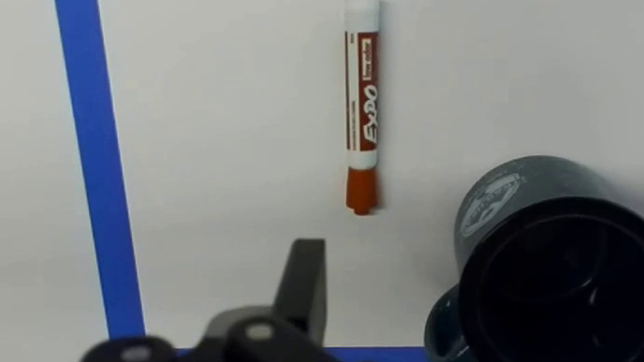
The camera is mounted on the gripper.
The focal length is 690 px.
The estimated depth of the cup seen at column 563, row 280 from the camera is 15 in.
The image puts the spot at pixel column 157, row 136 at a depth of 16 in.
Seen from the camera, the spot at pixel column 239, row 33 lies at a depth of 15 in.
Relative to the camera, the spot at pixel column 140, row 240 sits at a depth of 17 in.
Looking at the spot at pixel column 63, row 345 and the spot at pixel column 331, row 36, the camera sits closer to the spot at pixel column 331, row 36.
